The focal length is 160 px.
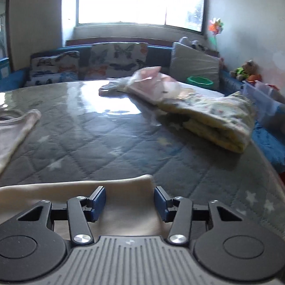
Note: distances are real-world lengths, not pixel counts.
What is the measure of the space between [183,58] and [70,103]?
1.623 metres

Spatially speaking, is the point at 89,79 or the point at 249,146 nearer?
the point at 249,146

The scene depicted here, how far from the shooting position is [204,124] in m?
0.274

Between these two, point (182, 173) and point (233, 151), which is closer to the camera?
point (182, 173)

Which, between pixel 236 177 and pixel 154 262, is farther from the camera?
pixel 236 177

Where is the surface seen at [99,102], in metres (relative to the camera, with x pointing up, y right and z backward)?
(0.093, -0.097, -0.358)

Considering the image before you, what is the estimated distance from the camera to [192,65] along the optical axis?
5.269ft

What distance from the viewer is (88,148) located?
0.228m

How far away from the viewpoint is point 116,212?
0.482 feet

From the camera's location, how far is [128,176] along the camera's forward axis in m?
0.194

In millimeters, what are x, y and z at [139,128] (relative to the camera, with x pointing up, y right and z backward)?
(23, -4, -280)

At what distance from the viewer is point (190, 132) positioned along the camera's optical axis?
0.945 ft

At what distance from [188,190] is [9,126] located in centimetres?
35.7

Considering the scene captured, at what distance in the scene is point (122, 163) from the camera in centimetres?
21.1

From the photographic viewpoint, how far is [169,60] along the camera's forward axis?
1.694 meters

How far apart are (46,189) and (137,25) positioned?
8.576 ft

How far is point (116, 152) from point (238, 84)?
1.653 meters
